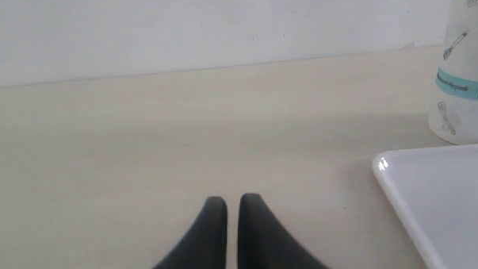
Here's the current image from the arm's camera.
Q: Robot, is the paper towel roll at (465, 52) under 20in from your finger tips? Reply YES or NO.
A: YES
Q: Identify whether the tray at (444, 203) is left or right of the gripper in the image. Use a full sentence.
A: To reach the tray at (444, 203), the hand has to go right.
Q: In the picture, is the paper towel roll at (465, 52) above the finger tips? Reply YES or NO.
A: YES.
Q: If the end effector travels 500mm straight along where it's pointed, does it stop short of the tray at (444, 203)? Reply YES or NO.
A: NO
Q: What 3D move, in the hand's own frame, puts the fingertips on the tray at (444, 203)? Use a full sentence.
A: The fingertips will meet the tray at (444, 203) after a gripper-frame move of 7.4in right, 4.2in down and 8.2in forward.
